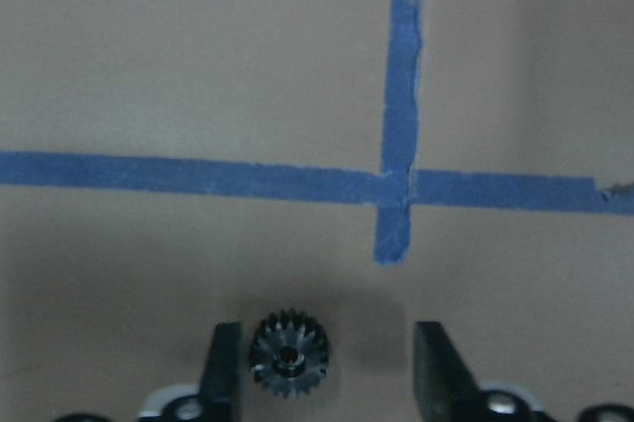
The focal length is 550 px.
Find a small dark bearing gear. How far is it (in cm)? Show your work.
Location: (290, 343)
Endpoints: (277, 393), (303, 314)
Apparent size = √((303 − 277)² + (393 − 314)²) = 83 px
Real size ≈ 2.2 cm
Depth = focal length × real size / apparent size = 550 × 2.2 / 83 = 14.6 cm
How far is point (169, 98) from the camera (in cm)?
15.7
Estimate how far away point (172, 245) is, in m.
0.160
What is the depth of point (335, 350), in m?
0.161
